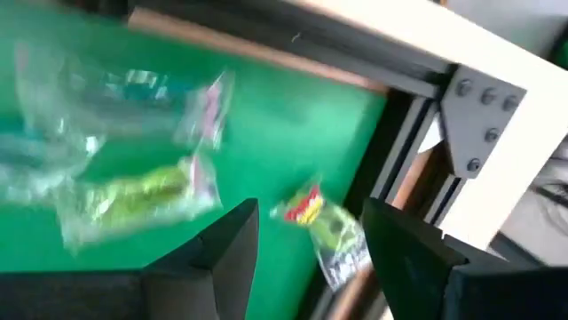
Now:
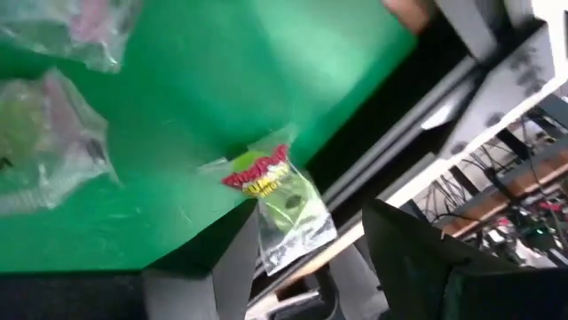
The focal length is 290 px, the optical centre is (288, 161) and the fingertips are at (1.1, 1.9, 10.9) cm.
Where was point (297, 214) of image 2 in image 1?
[339, 234]
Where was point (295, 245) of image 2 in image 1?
[346, 260]
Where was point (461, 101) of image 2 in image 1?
[440, 125]
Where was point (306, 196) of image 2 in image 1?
[343, 222]
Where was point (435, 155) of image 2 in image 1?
[453, 175]
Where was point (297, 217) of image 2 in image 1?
[339, 236]
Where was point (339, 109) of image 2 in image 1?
[351, 156]
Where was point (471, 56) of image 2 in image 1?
[423, 97]
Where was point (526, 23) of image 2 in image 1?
[448, 68]
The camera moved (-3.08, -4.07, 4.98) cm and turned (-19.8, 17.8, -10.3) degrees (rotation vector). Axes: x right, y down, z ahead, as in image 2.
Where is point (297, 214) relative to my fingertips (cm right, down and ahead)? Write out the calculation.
Same point in image 1: (339, 234)
Lens distortion: small
Without the rotation = (339, 234) rotated by (19.8, -17.8, 10.3) degrees = (243, 131)
Shift in y = 131 - 214 = -83 px
Pixels from centre = 131 - 161 = -30 px
Depth = (focal length * move down - pixels from centre * move ahead) / shift = (290 * (-4.07) - (-30) * 4.98) / (-83) = (-1180.3 - (-149.4)) / (-83) = -1030.9 / (-83) = 12.4 cm
Right of the camera = (x - centre x) * depth / focal length = (297 - 288) * 12.4 / 290 = 0.4 cm
Down from the camera = (y - centre y) * depth / focal length = (214 - 161) * 12.4 / 290 = 2.3 cm
From the fingertips = (right, down, depth) - fingertips = (0.4, 2.3, 12.4) - (1.1, 1.9, 10.9) = (-0.7, 0.4, 1.5) cm
Would the fingertips close on that exact spot? maybe
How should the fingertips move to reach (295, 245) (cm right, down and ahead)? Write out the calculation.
Same point in image 1: (346, 260)
Lens distortion: small
Without the rotation = (346, 260) rotated by (19.8, -17.8, 10.3) degrees = (245, 156)
Shift in y = 156 - 245 = -89 px
Pixels from centre = 156 - 161 = -5 px
Depth = (focal length * move down - pixels from centre * move ahead) / shift = (290 * (-4.07) - (-5) * 4.98) / (-89) = (-1180.3 - (-24.9)) / (-89) = -1155.4 / (-89) = 13.0 cm
Right of the camera = (x - centre x) * depth / focal length = (295 - 288) * 13.0 / 290 = 0.3 cm
Down from the camera = (y - centre y) * depth / focal length = (245 - 161) * 13.0 / 290 = 3.8 cm
From the fingertips = (right, down, depth) - fingertips = (0.3, 3.8, 13.0) - (1.1, 1.9, 10.9) = (-0.8, 1.9, 2.1) cm
Would the fingertips close on that exact spot? no
